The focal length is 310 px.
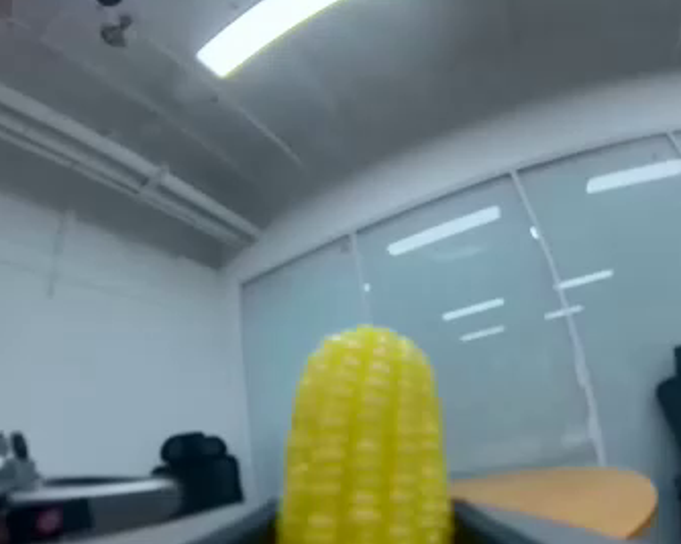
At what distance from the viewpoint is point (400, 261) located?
75.13 inches

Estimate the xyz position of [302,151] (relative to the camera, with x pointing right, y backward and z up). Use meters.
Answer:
(-0.335, -2.777, 1.074)

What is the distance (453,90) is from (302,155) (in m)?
1.328

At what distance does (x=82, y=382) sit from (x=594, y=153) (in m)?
3.248

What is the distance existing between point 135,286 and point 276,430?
4.782ft

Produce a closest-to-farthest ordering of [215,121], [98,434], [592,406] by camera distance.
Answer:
1. [592,406]
2. [98,434]
3. [215,121]

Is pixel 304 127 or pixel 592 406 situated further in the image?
pixel 304 127

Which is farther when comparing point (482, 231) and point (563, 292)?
point (482, 231)

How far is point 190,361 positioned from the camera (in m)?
2.088

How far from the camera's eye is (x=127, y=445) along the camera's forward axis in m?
1.429

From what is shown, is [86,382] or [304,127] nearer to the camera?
[86,382]

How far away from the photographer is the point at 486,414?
133.6 centimetres

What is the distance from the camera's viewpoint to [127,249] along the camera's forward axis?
210.7cm

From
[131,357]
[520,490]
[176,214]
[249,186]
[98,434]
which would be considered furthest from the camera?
[249,186]

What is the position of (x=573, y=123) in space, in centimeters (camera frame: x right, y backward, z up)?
(142.7, -165.5, 103.4)

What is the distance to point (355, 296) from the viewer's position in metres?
1.992

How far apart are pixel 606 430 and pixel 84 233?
330.3 cm

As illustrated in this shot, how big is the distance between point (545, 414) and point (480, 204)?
1.237m

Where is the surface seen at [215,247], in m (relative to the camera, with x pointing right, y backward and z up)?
(-1.173, -2.869, 0.260)

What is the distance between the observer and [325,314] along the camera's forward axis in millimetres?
2063

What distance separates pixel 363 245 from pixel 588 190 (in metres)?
1.399

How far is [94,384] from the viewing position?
1.475 m

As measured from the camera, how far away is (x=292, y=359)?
2.081 m
